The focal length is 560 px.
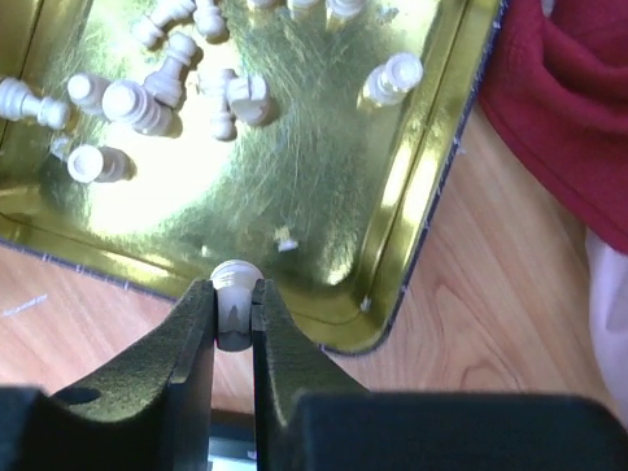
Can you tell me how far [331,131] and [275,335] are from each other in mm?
150

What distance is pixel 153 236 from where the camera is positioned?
0.770 feet

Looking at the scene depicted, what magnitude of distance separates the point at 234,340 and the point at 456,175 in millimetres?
146

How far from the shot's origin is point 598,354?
0.21 metres

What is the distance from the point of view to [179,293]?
221 mm

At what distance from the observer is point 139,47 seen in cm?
22.7

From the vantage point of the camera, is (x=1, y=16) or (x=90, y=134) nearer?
(x=1, y=16)

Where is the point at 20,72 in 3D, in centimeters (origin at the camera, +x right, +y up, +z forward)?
(-12.2, 6.8, 21.9)

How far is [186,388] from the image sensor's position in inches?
2.99

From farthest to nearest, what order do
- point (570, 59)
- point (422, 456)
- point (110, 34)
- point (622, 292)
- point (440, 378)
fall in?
point (440, 378) → point (110, 34) → point (622, 292) → point (570, 59) → point (422, 456)

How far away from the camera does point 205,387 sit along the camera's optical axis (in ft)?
0.29

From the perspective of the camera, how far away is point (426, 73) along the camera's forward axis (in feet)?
0.77

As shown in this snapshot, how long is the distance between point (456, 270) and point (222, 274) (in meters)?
0.13

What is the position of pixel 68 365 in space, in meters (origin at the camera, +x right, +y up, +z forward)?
(-0.109, -0.058, 0.238)

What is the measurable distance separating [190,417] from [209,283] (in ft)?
0.22

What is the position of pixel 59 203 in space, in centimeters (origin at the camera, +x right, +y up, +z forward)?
(-10.9, 1.4, 22.9)

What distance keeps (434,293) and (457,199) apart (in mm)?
42

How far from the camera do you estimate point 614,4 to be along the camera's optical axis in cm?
17.8

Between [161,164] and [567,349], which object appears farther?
[567,349]

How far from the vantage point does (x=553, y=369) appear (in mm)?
255

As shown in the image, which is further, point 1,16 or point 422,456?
point 1,16

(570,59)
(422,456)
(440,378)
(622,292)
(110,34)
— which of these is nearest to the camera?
(422,456)

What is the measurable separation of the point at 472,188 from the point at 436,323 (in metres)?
0.06
